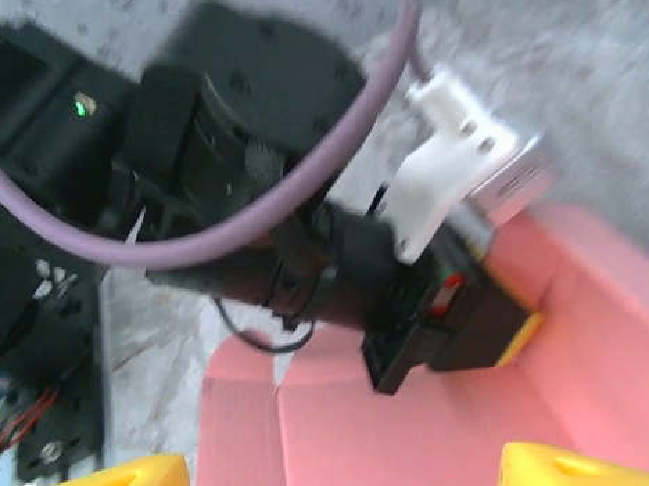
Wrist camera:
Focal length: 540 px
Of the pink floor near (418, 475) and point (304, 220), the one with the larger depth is the pink floor near (418, 475).
